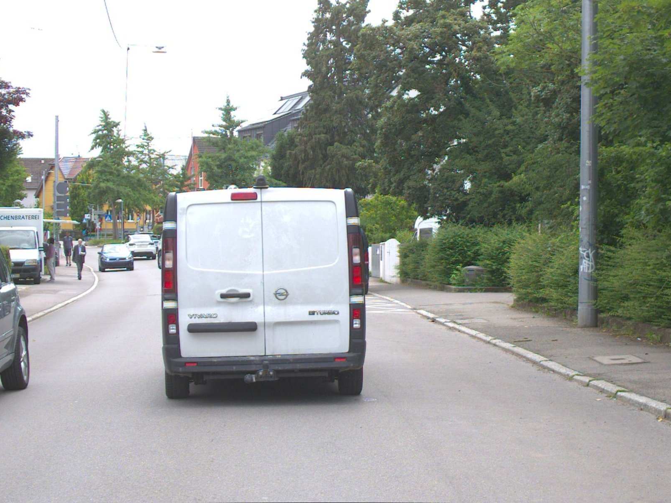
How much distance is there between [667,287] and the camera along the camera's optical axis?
65.0ft

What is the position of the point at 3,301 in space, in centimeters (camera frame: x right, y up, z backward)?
(-307, -46, -1323)

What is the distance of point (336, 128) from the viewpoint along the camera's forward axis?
7348 centimetres

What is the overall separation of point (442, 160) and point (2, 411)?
104 feet

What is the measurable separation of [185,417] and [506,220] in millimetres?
28932

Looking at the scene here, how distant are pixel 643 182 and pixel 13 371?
1322 centimetres

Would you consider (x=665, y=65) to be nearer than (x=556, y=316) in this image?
Yes

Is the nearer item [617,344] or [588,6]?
[617,344]

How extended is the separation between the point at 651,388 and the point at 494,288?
77.0ft

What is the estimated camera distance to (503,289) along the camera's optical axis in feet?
124

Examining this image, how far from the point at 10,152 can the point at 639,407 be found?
71.6ft

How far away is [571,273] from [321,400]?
519 inches

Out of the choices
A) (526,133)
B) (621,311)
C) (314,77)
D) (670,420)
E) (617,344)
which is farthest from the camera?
(314,77)

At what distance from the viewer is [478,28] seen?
40.8 meters

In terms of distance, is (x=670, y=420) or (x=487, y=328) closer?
(x=670, y=420)

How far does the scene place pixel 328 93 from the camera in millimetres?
74419

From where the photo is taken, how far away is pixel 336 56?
240ft

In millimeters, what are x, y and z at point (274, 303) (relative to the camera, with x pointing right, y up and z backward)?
(-530, -446, -12352)

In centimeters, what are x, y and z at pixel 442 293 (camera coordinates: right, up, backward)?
(279, -109, -3739)

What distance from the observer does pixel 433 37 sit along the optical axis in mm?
41774

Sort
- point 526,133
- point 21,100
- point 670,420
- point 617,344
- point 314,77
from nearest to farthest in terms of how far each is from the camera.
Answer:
point 670,420, point 617,344, point 21,100, point 526,133, point 314,77

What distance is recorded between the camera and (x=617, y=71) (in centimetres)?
2053

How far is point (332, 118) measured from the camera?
243ft
